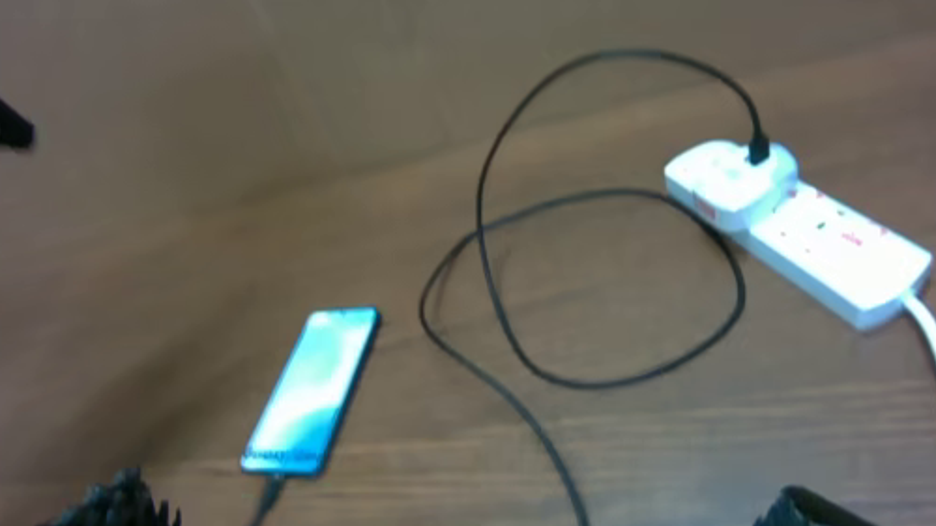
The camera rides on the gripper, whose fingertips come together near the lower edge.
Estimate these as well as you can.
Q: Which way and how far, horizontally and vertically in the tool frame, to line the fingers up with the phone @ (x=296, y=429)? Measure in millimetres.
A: The alignment correction needed for the phone @ (x=296, y=429) in gripper coordinates is 143 mm left and 224 mm down.
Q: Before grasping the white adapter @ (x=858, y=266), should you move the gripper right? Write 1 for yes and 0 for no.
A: 1
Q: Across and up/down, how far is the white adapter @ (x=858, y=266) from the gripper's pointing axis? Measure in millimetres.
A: To line the gripper up with the white adapter @ (x=858, y=266) in its own frame, it should move 244 mm right and 74 mm down.
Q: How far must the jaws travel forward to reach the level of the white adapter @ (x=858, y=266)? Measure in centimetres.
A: Still 29.0 cm.
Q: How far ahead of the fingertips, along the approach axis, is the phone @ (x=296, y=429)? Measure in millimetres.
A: Estimated 316 mm.
